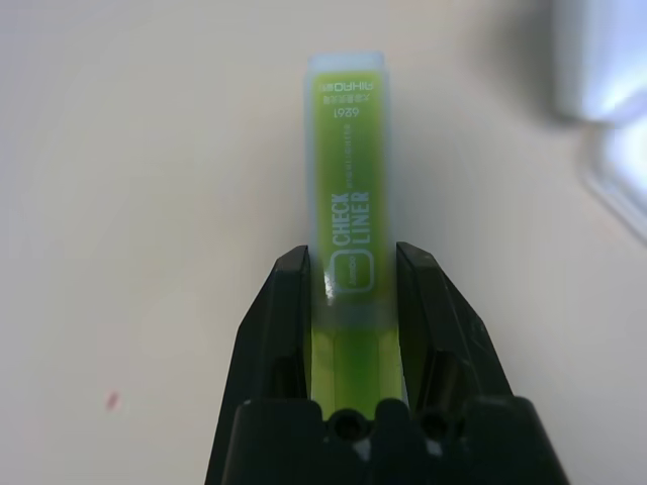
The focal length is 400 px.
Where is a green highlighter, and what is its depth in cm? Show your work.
Position in the image: (356, 348)
Opposite edges: (309, 236), (390, 234)
Size in the image = √((390 - 309)² + (236 - 234)²) = 81 px
Real size ≈ 2.2 cm
Depth = focal length · real size / size in the image = 400 · 2.2 / 81 = 10.9 cm
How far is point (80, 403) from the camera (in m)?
0.200
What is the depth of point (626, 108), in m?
0.158
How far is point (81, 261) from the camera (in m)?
0.213
